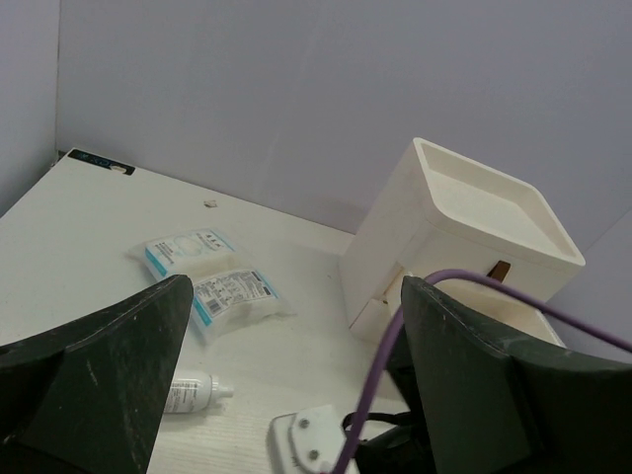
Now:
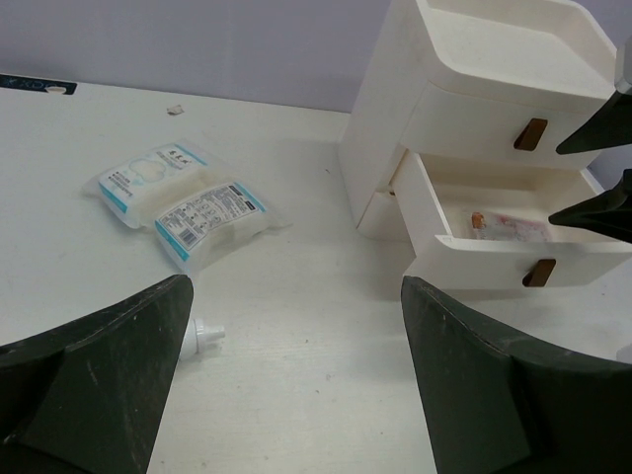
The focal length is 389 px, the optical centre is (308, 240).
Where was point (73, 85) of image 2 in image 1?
[132, 168]
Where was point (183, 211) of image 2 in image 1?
[212, 284]
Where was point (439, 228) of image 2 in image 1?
hidden
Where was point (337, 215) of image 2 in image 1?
[334, 314]
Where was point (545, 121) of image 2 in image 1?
[509, 265]
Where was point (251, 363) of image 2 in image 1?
[248, 428]
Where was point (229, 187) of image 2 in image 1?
[251, 272]
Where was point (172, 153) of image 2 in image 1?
[208, 236]
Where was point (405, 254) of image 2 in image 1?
hidden
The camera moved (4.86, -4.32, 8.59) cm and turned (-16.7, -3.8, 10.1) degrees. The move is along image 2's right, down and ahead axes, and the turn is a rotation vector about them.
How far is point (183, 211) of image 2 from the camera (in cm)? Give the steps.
Same point in image 1: (212, 284)
Lens distortion: small
Corrected for the turn = (212, 284) rotated by (16.7, 3.8, -10.1) degrees = (238, 184)
Parallax in x = 238 - 183 = 55 px
Pixels from centre = 238 - 308 = -70 px
Depth = (focal length × move right - pixels from centre × move ahead) / parallax = (389 × 4.86 - (-70) × 8.59) / 55 = (1890.54 - (-601.3)) / 55 = 2491.84 / 55 = 45.3 cm
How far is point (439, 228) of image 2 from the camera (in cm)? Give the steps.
Same point in image 1: hidden, so can't triangulate
Estimated depth ≈ 38.1 cm
